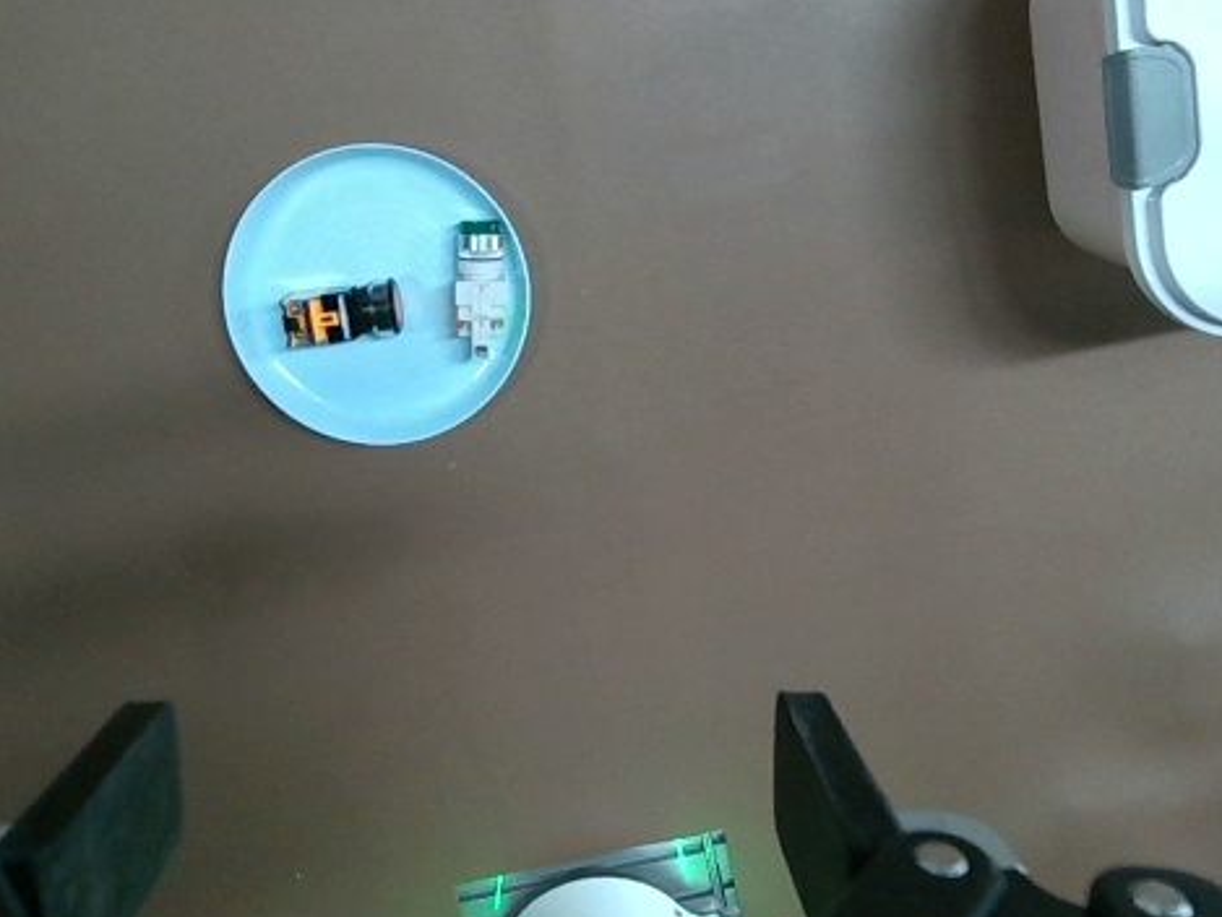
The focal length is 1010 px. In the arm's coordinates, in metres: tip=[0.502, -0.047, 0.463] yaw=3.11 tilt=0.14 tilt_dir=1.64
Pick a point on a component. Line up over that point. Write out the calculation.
Component: at (478, 293)
Going straight down, the gripper lands at: (519, 267)
Gap right in the picture ~ -0.024 m
Gap up in the picture ~ -0.012 m
Picture right, in the arm's axes = (cos(yaw), sin(yaw)) = (cos(3.11), sin(3.11)) = (-1.000, 0.032)
Picture up, in the arm's axes = (-sin(yaw), cos(yaw)) = (-0.032, -1.000)
Move = gap right * picture right + gap up * picture up = -0.024 * (-1.000, 0.032) + (-0.012) * (-0.032, -1.000) = (0.024, 0.011) m
New position = tip + move = (0.502, -0.047) + (0.024, 0.011) = (0.526, -0.036) m
Distance to move = sqrt(0.024**2 + 0.011**2) = 0.026 m
Lined up already (within 0.02 m)? 0.026 >= 0.02, so no
